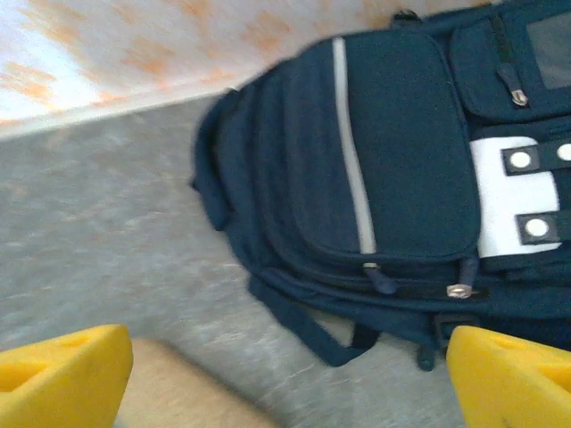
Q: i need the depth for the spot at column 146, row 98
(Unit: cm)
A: 43.5
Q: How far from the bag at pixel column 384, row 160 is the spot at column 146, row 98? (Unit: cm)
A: 31.0
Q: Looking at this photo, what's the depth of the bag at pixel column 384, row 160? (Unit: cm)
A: 29.9
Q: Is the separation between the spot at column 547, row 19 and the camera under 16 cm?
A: Nope
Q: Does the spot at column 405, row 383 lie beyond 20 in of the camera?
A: Nope
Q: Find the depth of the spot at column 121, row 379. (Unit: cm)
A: 9.0
